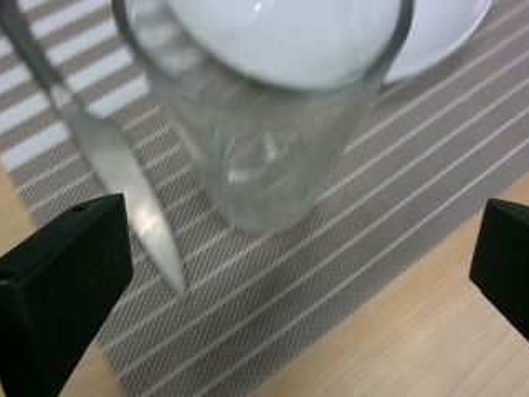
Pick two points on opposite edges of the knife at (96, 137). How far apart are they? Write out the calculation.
Actual size ≈ 2.0 cm
Edge pixels: (80, 149), (113, 127)
Size in pixels = sqrt((113 - 80)^2 + (149 - 127)^2) = 40 px
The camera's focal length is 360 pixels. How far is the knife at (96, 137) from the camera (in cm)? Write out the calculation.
Distance = focal length * actual size / size in pixels = 360 * 2.0 / 40 = 18.0 cm
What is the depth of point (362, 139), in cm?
18.3
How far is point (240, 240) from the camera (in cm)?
16.8
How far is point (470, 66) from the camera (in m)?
0.20
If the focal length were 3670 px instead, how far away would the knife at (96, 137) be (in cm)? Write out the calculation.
Distance = focal length * actual size / size in pixels = 3670 * 2.0 / 40 = 183.5 cm
